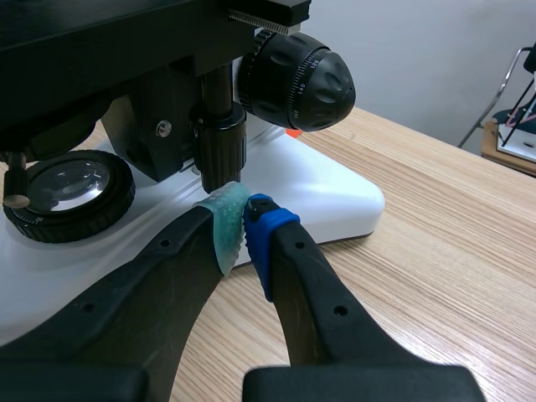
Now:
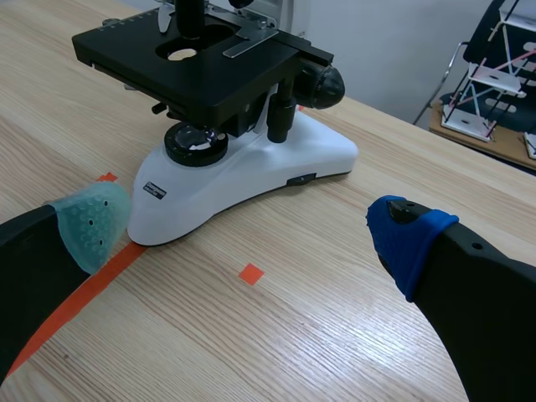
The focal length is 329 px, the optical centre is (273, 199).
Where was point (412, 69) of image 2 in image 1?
[457, 84]
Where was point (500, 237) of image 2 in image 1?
out of view
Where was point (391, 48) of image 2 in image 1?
[432, 59]
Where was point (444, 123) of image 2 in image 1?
[501, 147]
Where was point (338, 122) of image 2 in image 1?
[358, 151]
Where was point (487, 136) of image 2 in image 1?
out of view
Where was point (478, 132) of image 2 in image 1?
out of view
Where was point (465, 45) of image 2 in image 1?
[526, 51]
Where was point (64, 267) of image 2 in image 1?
on the gripper
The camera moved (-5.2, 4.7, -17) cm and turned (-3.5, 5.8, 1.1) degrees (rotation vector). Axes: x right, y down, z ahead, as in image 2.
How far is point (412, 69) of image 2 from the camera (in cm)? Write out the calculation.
Match in image 1: (457, 84)
Lens distortion: small
Without the rotation = (457, 84) rotated by (3.5, -5.8, -1.1) degrees = (417, 64)
Parallax in x = 417 − 412 = 5 px, too small to triangulate
Estimated depth ≈ 131.4 cm
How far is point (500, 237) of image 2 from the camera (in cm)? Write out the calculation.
Match in image 1: out of view, so can't triangulate
Estimated depth ≈ 41.8 cm
